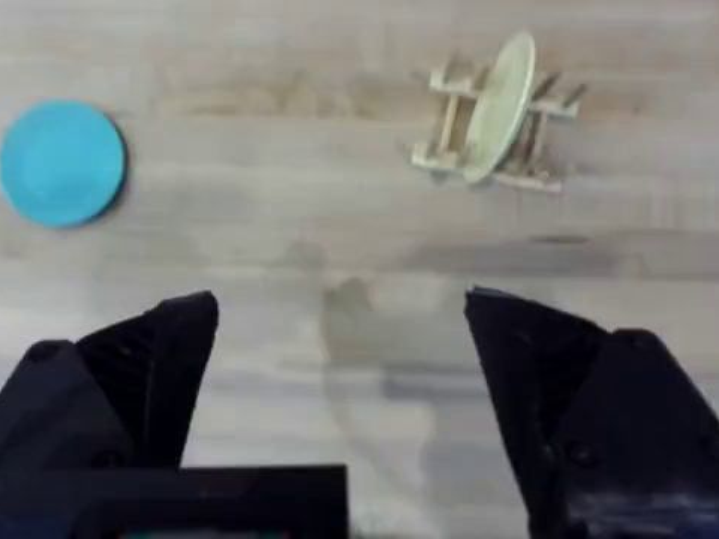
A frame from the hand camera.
Is the width of the blue plate at [63, 148] above 0.048 m? (yes/no)
Answer: Yes.
the depth at the blue plate at [63, 148] in m?
Answer: 0.494
